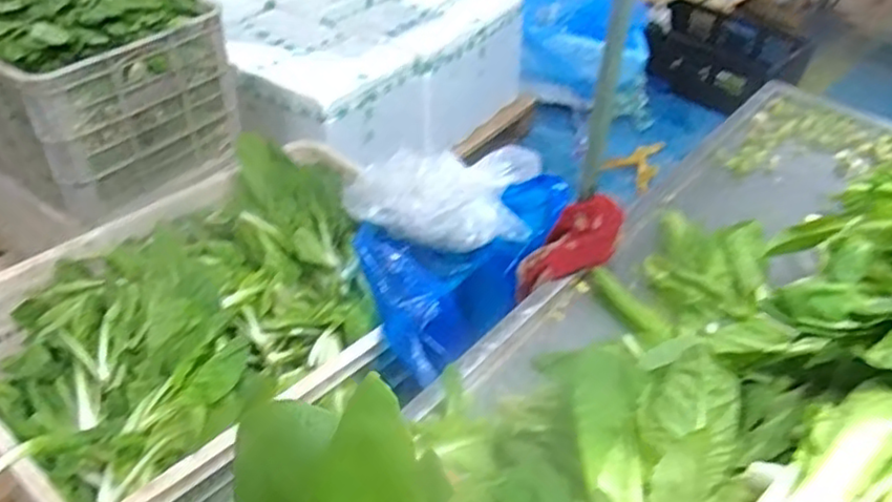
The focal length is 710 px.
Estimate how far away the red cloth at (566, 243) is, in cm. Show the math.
Edge pixels: (518, 267), (624, 218)
Real span ≈ 12.6 cm
Span in the image = √((624 − 518)² + (267 − 218)²) = 117 px
Distance = focal length × real span / span in the image = 710 × 12.6 / 117 = 76.5 cm
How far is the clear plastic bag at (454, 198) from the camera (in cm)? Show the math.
Edge pixels: (349, 184), (538, 175)
Real span ≈ 25.5 cm
Span in the image = √((538 − 349)² + (184 − 175)²) = 189 px
Distance = focal length × real span / span in the image = 710 × 25.5 / 189 = 95.8 cm
